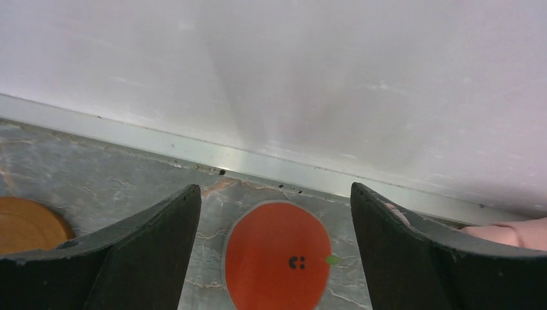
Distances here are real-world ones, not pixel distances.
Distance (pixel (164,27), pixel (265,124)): 9.1 cm
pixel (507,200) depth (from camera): 23.5 cm
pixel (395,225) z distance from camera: 9.2 cm
